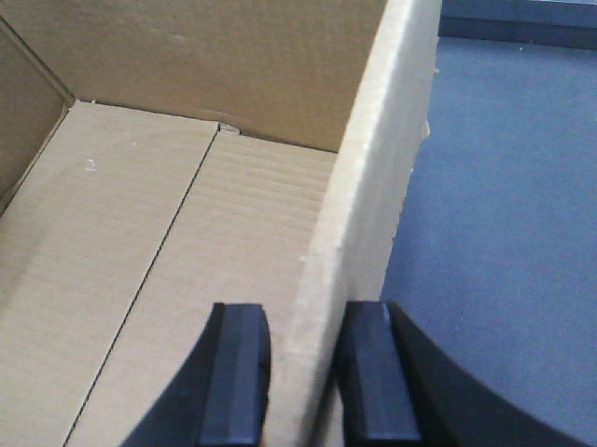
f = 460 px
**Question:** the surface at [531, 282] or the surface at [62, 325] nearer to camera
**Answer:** surface at [62, 325]

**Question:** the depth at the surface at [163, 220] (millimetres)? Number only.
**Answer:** 331

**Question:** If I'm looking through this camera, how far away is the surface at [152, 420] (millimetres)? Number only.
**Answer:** 70

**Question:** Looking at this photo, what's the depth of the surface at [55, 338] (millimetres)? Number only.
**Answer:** 304

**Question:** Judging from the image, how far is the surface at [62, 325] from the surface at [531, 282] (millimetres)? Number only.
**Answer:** 466

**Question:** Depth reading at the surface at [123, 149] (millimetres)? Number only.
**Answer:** 368

